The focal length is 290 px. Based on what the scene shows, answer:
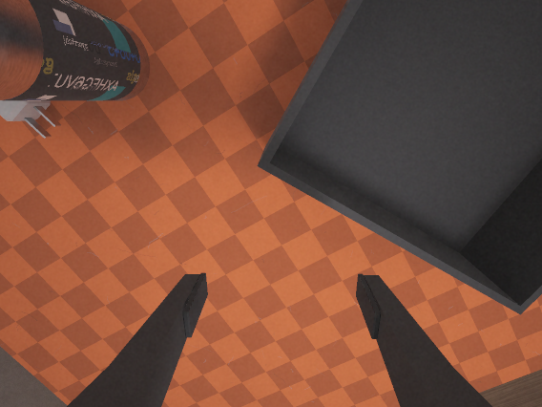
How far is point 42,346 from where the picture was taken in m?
0.31

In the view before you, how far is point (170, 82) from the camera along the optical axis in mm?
220

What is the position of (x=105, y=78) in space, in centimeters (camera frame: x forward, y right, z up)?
(17.1, -9.7, 7.3)

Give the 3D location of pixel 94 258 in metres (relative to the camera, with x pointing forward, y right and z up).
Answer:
(0.275, -0.163, -0.051)

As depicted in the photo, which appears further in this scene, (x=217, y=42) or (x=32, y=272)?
(x=32, y=272)

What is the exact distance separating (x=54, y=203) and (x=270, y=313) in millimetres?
219

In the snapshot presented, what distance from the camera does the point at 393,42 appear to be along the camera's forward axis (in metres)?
0.20

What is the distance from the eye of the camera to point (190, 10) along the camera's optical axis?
20.3cm

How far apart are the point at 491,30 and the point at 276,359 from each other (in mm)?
344

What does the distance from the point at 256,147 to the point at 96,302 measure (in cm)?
22.1

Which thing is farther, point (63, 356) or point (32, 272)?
point (63, 356)

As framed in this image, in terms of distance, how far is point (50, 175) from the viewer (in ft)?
0.82

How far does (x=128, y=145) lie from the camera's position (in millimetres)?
238

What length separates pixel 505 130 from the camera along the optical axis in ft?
0.71

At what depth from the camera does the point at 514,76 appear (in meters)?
0.20

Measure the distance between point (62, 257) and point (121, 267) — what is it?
2.14 inches

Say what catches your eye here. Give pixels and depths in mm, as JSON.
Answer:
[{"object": "bottle", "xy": [51, 45], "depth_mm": 126}, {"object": "bin", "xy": [453, 121], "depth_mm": 216}, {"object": "plug", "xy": [25, 113], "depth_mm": 214}]

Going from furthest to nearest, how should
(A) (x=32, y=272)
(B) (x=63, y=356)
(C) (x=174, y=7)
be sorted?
(B) (x=63, y=356), (A) (x=32, y=272), (C) (x=174, y=7)
